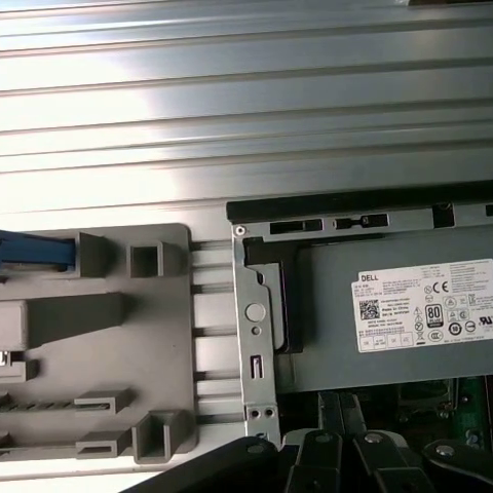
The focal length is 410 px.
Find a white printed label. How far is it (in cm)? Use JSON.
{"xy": [441, 303], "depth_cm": 21.6}
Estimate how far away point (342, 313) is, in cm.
21.6
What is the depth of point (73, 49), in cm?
38.9
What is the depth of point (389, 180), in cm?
37.7
